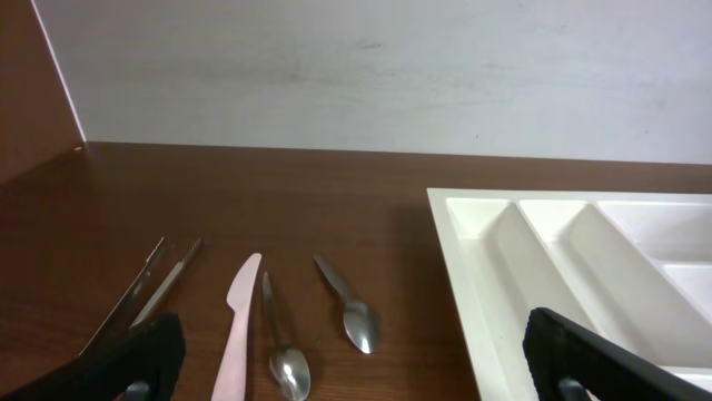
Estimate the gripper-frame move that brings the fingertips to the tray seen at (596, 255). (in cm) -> Right by 24.3 cm, then down by 13.7 cm, then forward by 23.2 cm.
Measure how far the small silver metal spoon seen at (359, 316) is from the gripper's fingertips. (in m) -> ~0.201 m.
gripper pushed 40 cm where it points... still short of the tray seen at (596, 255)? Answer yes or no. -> No.
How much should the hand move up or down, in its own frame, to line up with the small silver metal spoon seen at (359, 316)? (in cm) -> Down by 13.7 cm.
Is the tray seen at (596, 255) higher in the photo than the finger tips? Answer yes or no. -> Yes.
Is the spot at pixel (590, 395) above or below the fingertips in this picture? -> Below.
